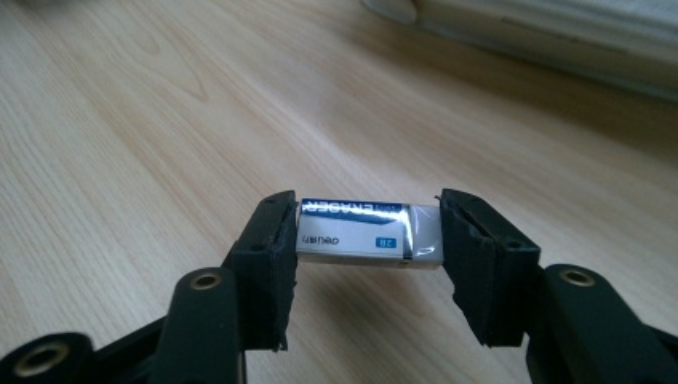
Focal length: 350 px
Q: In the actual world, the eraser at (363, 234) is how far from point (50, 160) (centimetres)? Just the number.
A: 15.2
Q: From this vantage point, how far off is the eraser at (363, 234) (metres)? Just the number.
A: 0.093
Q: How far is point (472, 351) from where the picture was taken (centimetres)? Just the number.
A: 11.3
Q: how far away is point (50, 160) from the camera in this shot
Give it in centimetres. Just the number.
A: 15.5
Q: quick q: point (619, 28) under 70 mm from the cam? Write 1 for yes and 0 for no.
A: 0
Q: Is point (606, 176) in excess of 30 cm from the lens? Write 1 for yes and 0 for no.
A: 0
